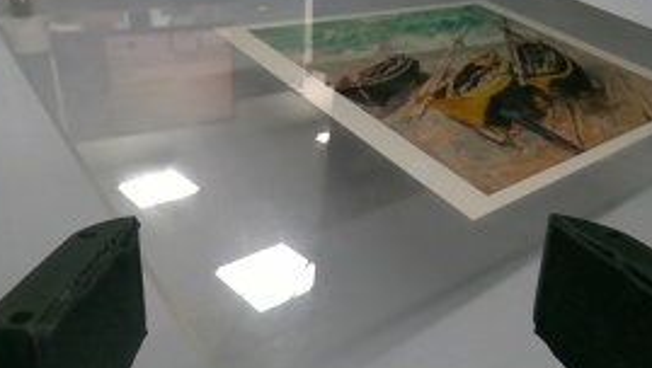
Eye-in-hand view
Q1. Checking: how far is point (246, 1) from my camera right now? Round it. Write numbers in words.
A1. Eleven inches

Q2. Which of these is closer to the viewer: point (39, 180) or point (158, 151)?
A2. Point (39, 180)

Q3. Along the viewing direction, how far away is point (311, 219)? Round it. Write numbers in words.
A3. Eight inches

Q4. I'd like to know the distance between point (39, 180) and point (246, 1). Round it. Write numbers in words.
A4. Six inches

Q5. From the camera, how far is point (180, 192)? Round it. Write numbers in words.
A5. Seven inches

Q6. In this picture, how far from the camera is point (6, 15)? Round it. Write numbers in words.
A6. Eight inches

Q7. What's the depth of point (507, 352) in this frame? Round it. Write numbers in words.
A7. Seven inches

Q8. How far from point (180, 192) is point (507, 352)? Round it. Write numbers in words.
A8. Five inches

